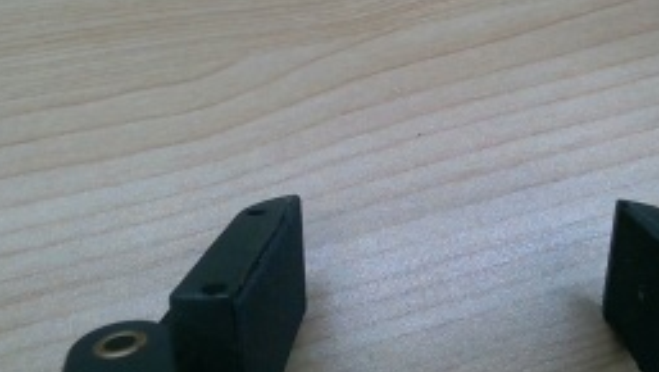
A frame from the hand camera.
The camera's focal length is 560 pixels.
Could you check which is nearer to the camera, the spot at x=578, y=329 or the spot at x=391, y=80?
spot at x=578, y=329
The spot at x=567, y=111 or the spot at x=455, y=352: which one is nearer the camera?
spot at x=455, y=352
What is the true 3D distance from the spot at x=391, y=80 to the spot at x=196, y=162 (cm)? Just the number.
5.0
Looking at this photo, what's the depth of the spot at x=196, y=162 (cm)? Just the number.
13.1
If I'm looking through this camera, how far away is the spot at x=616, y=73 (cm)? Just the number.
13.3
What depth would a depth sensor at the camera report for the spot at x=498, y=175 (cm)? Just the number.
12.1
